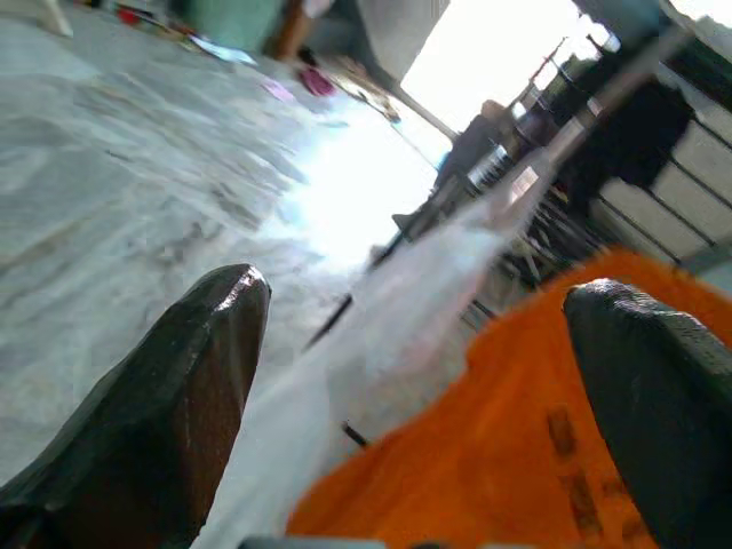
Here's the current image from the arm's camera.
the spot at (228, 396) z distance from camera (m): 0.077
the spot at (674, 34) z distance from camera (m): 0.233
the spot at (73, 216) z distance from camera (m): 0.951
